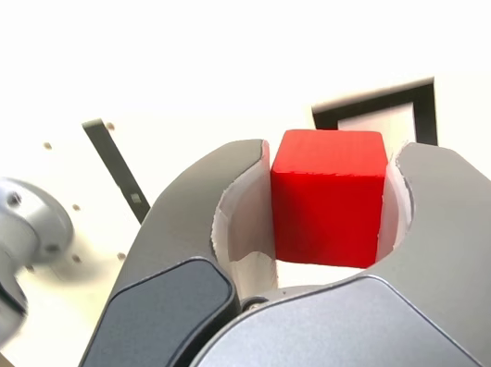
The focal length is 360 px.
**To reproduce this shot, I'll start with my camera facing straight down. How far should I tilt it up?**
31 degrees

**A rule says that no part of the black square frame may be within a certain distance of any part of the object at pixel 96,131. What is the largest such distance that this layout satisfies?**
171 millimeters

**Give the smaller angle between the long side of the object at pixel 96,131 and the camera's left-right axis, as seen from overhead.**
71 degrees

